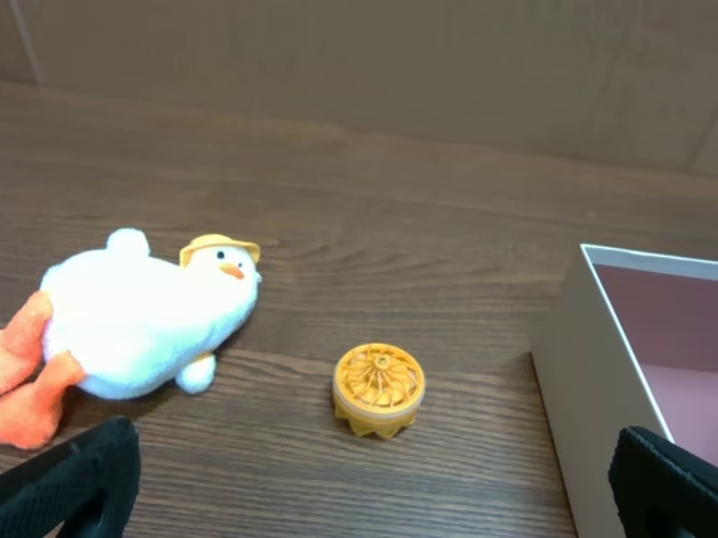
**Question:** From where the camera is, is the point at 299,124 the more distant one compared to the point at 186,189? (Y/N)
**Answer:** Y.

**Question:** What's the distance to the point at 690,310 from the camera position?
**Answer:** 11.2 inches.

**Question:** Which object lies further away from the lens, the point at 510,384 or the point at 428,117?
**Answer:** The point at 428,117.

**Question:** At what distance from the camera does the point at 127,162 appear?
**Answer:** 19.0 inches.

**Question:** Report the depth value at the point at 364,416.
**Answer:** 10.0 inches.

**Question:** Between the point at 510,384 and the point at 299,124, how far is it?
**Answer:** 16.2 inches.

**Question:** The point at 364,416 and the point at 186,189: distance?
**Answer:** 11.7 inches.

